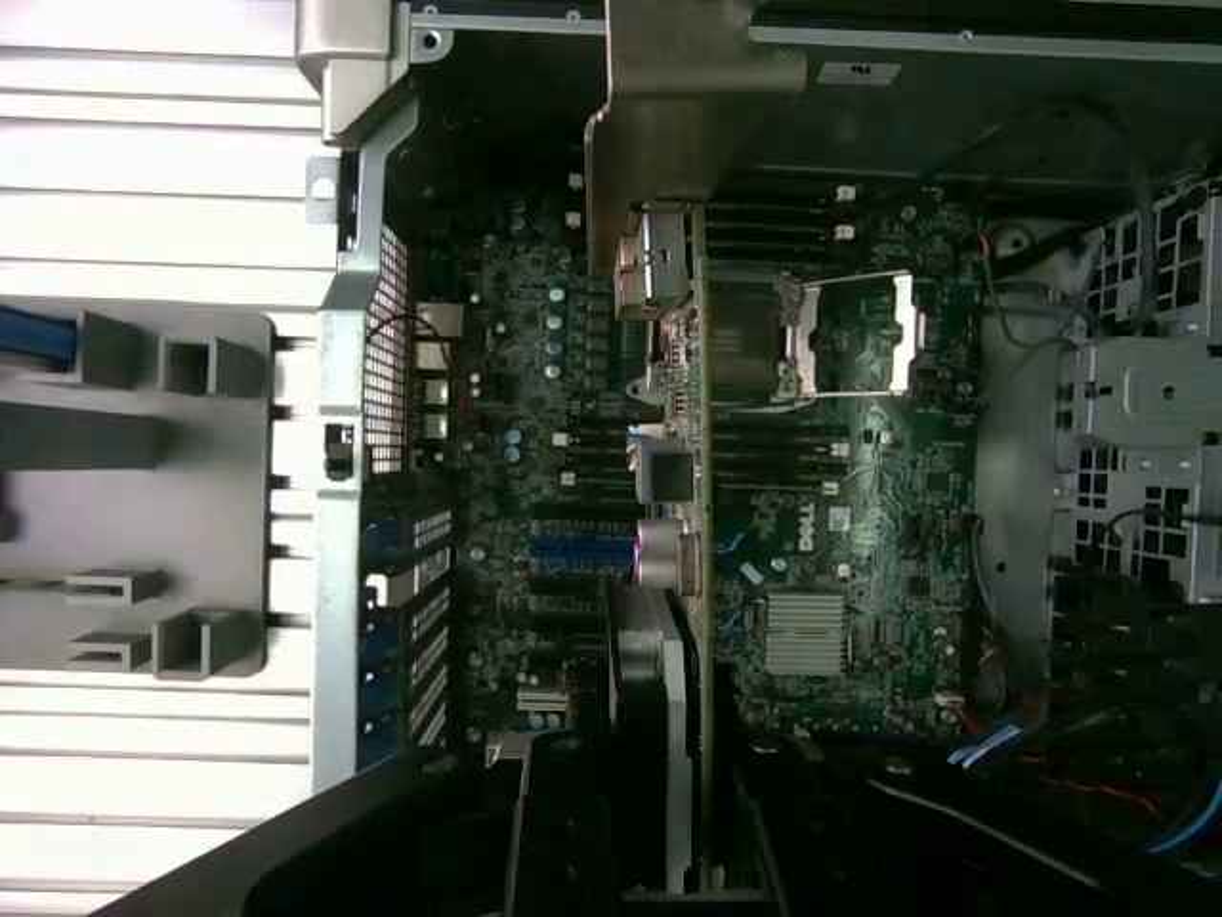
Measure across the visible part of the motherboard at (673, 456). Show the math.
Real size: about 30.1 cm
Edge pixels: (425, 461), (973, 451)
Size in pixels = sqrt((973 - 425)^2 + (461 - 451)^2) = 548 px
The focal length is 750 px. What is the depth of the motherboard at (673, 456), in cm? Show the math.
Depth = focal length * real size / size in pixels = 750 * 30.1 / 548 = 41.2 cm
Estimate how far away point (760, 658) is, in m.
0.42
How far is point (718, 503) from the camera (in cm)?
41.3
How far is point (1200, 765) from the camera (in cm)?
33.4
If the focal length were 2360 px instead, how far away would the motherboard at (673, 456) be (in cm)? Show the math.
Depth = focal length * real size / size in pixels = 2360 * 30.1 / 548 = 129.6 cm
